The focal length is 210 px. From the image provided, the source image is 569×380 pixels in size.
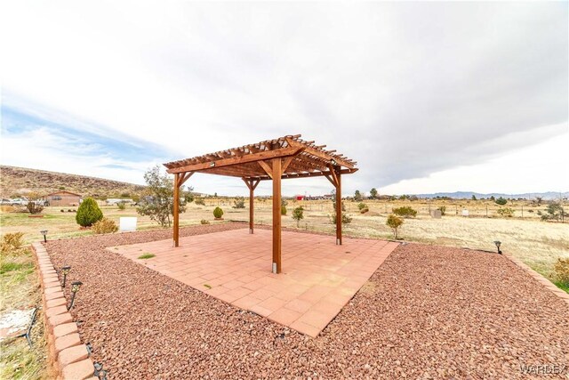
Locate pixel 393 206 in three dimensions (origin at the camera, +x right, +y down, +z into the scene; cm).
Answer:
(1887, 277, 3638)

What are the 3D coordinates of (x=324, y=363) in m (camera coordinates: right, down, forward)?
(0.40, 1.70, 2.06)

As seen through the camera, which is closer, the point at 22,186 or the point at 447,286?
the point at 447,286

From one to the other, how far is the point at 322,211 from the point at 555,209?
2094cm

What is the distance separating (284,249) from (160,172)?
938 centimetres

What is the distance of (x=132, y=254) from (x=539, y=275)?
32.8ft

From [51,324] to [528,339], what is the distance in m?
5.68

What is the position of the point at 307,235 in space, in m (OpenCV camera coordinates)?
(1.00, 1.99, 9.22)

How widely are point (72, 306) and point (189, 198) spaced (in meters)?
12.4

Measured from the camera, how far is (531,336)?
8.06 feet

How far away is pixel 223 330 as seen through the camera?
103 inches

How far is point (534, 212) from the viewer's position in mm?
25656

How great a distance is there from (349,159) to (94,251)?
8523 millimetres

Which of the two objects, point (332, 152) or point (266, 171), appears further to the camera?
point (332, 152)

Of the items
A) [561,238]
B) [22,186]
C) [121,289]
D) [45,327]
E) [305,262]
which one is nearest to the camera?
[45,327]

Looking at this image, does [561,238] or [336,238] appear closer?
[336,238]

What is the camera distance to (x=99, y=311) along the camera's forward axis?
9.94ft

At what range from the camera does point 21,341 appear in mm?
2678

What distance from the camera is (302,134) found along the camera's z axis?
14.7 ft

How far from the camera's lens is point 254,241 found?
805 centimetres

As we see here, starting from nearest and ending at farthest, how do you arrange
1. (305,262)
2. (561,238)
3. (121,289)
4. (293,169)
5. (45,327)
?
(45,327), (121,289), (305,262), (293,169), (561,238)

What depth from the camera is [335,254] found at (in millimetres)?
6262

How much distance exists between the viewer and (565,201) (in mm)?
42094
